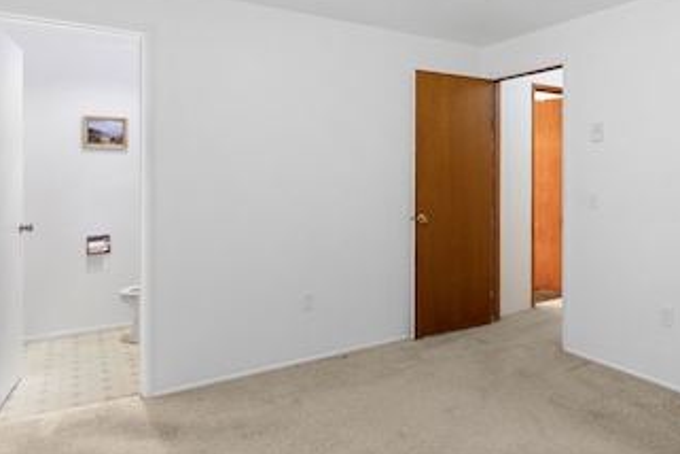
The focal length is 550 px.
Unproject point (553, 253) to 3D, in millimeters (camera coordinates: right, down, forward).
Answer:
(2461, 297, 5942)

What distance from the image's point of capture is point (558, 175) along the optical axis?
5857 millimetres

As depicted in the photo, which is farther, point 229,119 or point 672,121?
point 229,119

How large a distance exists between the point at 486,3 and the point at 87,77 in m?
3.52

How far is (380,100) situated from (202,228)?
1.60 meters

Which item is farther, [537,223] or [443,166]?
[537,223]

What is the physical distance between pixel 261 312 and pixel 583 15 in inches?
117

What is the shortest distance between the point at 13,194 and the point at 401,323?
106 inches

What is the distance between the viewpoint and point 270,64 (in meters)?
3.81

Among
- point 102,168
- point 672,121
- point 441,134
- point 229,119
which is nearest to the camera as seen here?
point 672,121

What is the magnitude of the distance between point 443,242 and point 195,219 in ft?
6.28

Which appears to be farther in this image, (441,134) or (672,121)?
(441,134)

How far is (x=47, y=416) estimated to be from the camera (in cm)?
330

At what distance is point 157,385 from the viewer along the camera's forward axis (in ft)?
11.6

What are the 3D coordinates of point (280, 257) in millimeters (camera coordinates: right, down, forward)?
(-359, 209, 3890)

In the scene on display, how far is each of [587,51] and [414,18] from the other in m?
1.23

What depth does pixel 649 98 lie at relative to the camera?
10.2 ft

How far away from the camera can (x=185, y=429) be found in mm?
3005

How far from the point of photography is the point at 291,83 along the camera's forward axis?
3.87 metres

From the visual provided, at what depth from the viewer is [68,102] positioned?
17.0ft

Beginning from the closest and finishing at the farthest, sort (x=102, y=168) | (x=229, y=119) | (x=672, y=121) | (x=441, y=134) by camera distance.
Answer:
(x=672, y=121), (x=229, y=119), (x=441, y=134), (x=102, y=168)

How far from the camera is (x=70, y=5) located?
3300 millimetres

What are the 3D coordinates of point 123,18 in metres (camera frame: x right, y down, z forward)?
(-1.17, -1.18, 3.41)
